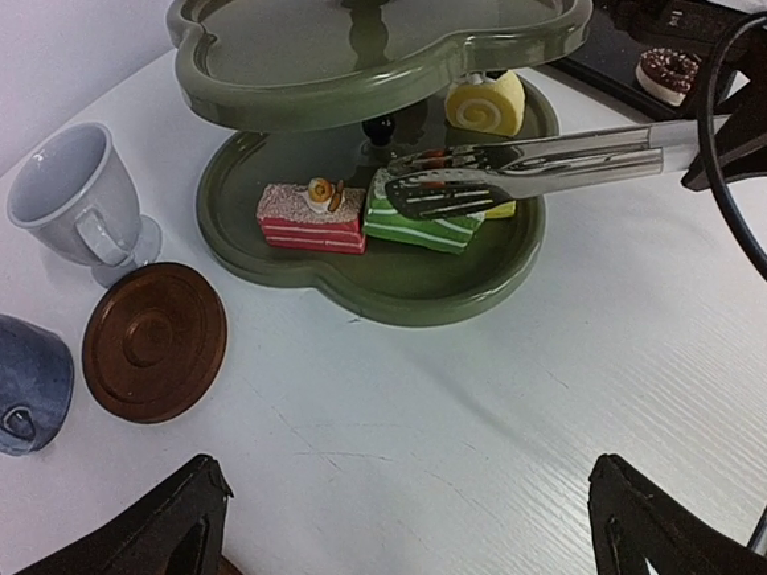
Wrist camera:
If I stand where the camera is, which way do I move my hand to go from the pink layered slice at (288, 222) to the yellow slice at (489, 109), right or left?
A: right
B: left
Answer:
A
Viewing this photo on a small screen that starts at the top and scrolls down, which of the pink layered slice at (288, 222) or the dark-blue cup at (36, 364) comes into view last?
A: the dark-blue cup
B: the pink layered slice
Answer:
A
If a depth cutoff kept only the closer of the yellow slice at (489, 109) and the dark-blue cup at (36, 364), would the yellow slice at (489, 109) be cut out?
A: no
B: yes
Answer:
B
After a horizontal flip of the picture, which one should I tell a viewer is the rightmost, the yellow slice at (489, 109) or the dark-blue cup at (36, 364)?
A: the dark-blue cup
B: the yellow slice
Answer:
A
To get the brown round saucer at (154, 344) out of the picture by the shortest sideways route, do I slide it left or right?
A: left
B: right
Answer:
A
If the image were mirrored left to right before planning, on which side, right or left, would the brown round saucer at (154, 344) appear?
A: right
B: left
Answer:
A
